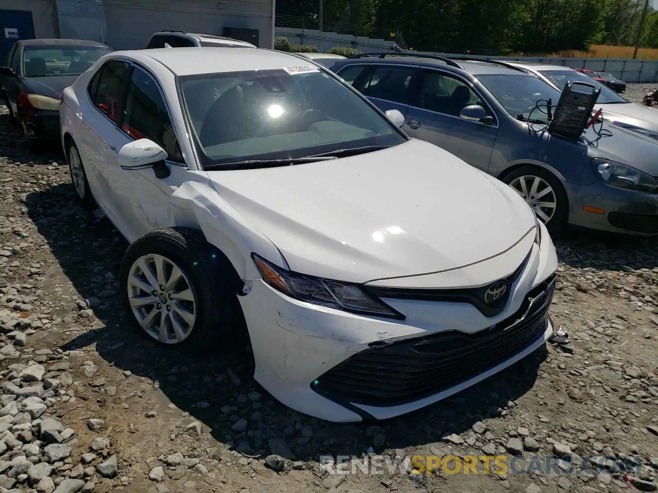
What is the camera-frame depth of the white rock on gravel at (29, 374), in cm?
284.0
